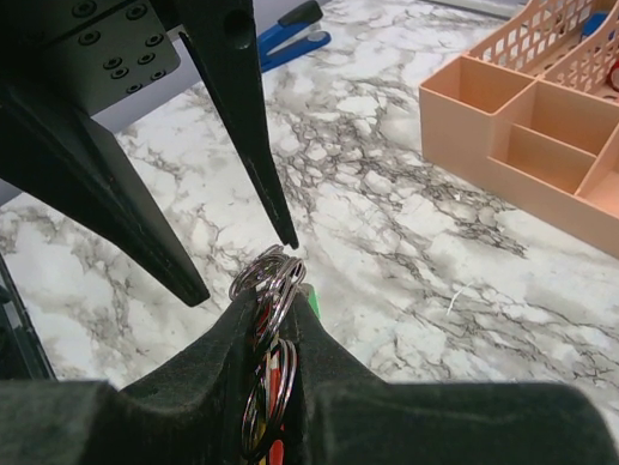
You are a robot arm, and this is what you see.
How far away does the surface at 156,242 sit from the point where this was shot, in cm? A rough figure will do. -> about 14 cm
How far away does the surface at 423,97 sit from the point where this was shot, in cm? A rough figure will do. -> about 45 cm
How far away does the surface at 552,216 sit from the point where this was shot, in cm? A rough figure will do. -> about 41 cm
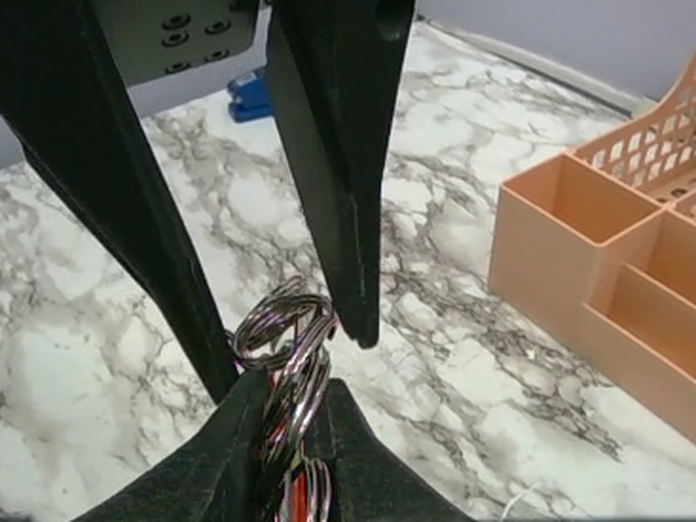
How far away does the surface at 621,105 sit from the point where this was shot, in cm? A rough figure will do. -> about 76 cm
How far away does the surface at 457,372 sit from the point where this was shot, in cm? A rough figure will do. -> about 48 cm
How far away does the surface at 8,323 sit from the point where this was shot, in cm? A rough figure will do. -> about 52 cm
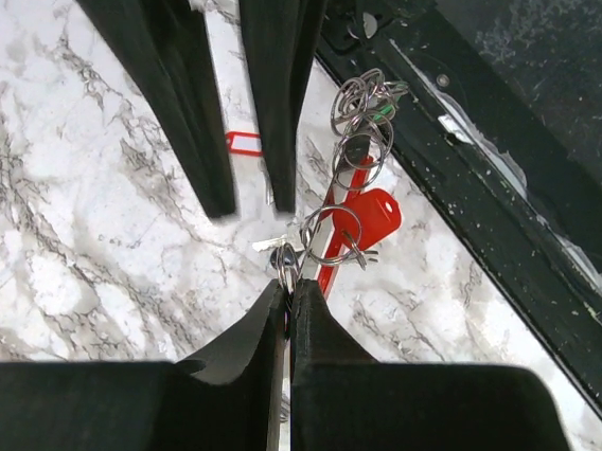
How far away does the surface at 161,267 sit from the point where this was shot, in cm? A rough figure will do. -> about 39 cm
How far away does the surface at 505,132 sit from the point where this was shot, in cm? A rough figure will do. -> about 38 cm
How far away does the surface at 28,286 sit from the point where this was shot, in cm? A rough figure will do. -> about 40 cm
